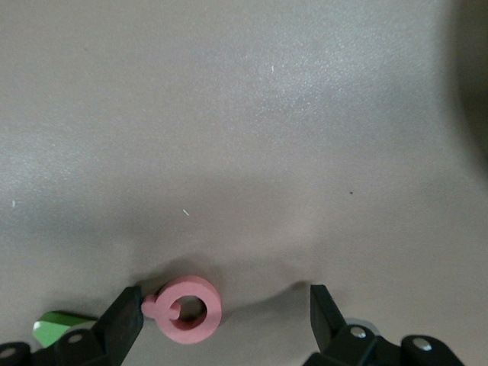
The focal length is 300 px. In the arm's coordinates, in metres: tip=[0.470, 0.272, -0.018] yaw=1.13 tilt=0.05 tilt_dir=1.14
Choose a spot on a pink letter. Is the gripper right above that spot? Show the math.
Pink letter: pixel (187, 309)
Where the gripper would land: (226, 291)
Gap right in the image ≈ -0.020 m
Gap up in the image ≈ -0.003 m
Image right, in the arm's axes = (cos(yaw), sin(yaw)) = (cos(1.13), sin(1.13)) = (0.427, 0.904)
Image up, in the arm's axes = (-sin(yaw), cos(yaw)) = (-0.904, 0.427)
Move = gap right × image right + gap up × image up = -0.020 × (0.427, 0.904) + (-0.003) × (-0.904, 0.427) = (-0.006, -0.019) m
Goal = tip + move = (0.470, 0.272) + (-0.006, -0.019) = (0.464, 0.253) m
Distance to move = √((-0.006)² + (-0.019)²) = 0.01992 m
Lined up (within 0.02 m)? 0.01992 < 0.02, so yes
